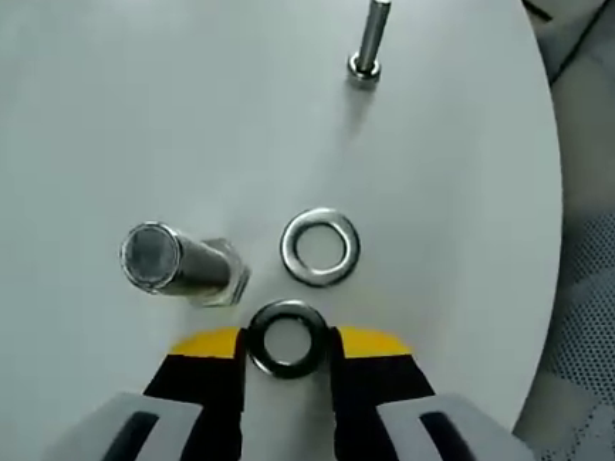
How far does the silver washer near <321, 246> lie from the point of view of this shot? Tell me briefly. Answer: Estimated at 14.2 centimetres.
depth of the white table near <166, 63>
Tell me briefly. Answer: 16.0 centimetres, roughly.
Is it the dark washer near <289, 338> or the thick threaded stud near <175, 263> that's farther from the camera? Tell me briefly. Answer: The dark washer is the farther one.
